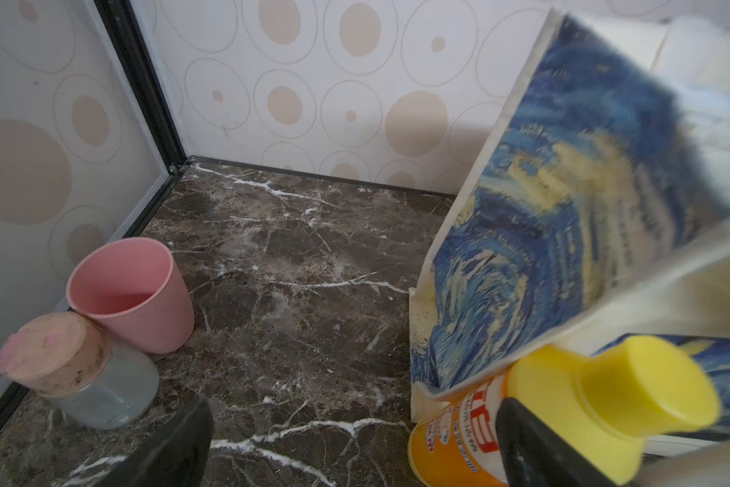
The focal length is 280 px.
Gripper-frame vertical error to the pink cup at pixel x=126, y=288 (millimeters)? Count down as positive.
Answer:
70
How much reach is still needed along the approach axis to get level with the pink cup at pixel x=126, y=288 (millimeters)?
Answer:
176
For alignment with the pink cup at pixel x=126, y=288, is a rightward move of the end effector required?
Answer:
Nope.
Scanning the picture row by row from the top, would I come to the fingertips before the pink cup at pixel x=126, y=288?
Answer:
Nope.
